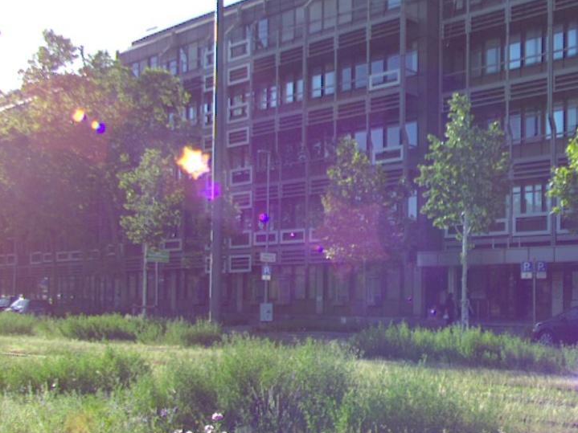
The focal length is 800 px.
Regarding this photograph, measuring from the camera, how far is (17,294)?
8277 cm

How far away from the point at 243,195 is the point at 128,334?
29.6 meters

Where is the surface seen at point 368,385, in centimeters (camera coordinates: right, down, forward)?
(75, 153, 740)

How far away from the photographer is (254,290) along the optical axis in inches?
2072

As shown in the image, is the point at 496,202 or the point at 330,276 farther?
the point at 330,276

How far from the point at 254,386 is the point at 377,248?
1144 inches

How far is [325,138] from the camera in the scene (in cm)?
4967

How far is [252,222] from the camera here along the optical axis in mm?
51773

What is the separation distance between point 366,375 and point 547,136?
115 ft

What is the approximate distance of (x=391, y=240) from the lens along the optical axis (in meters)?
36.6

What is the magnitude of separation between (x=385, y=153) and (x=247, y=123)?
11.6m

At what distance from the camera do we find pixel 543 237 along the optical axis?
39287 mm

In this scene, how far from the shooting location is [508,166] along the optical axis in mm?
18197

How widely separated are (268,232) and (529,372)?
3964cm

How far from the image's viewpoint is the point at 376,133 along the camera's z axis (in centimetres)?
4617

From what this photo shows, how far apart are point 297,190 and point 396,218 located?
14.1 meters

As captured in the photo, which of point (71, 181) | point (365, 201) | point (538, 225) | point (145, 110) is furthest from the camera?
point (145, 110)

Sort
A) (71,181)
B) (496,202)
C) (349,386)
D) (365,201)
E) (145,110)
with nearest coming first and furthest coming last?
(349,386) < (496,202) < (365,201) < (71,181) < (145,110)

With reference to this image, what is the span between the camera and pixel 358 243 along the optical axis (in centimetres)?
3875

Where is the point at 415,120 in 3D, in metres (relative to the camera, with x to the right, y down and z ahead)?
(7.18, -5.21, 45.06)

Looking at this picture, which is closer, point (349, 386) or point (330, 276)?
point (349, 386)

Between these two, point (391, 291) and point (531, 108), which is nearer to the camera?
point (531, 108)

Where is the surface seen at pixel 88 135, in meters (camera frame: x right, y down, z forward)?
(-11.60, -4.53, 48.93)
